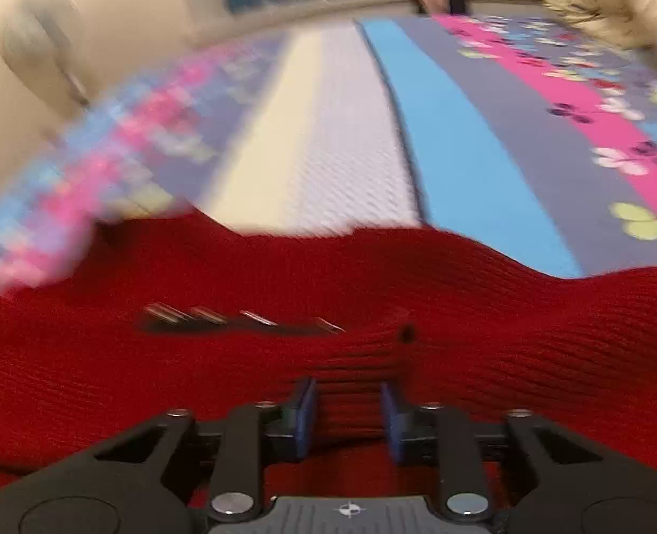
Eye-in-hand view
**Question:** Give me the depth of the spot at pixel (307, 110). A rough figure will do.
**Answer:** 53 centimetres.

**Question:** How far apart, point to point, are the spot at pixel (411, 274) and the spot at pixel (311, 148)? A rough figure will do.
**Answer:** 26 centimetres.

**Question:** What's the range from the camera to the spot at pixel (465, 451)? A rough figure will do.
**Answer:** 7 centimetres.

